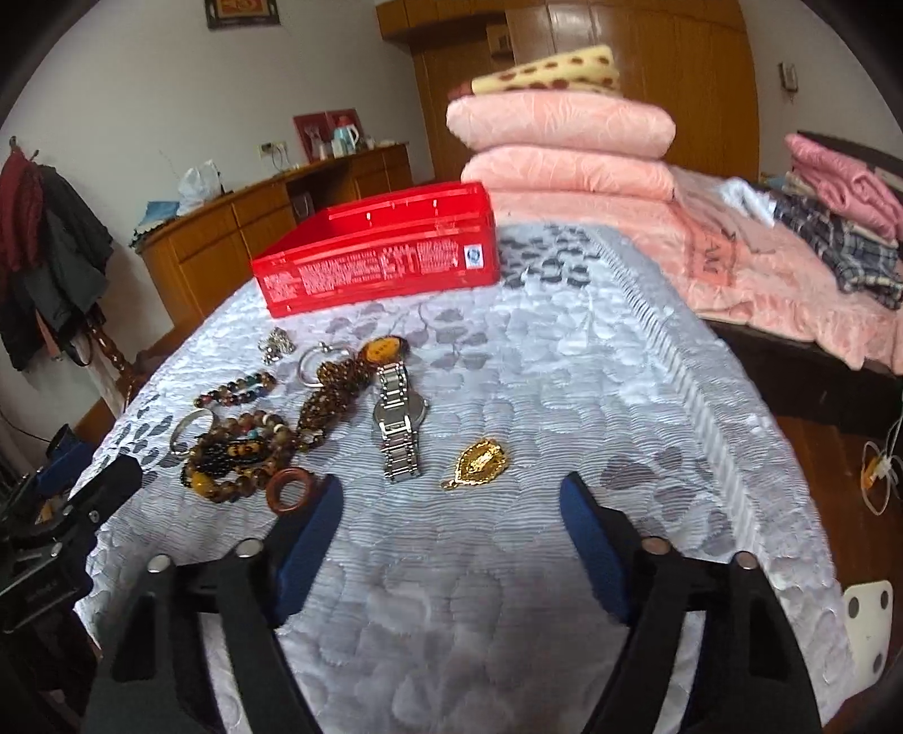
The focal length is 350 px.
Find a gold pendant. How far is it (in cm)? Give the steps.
Location: (484, 459)
Edges: (441, 484), (504, 451)
Span in the image = √((504 - 441)² + (484 - 451)²) = 71 px
Real span ≈ 3.3 cm
Distance = focal length · real span / span in the image = 350 · 3.3 / 71 = 16.3 cm
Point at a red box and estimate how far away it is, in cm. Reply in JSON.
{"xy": [428, 238], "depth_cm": 28.0}
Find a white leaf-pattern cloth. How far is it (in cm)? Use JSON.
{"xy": [452, 610], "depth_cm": 11.1}
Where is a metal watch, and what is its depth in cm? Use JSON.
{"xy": [399, 411], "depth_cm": 19.3}
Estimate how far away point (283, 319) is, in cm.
33.2
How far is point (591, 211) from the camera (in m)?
0.708
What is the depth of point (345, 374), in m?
0.221
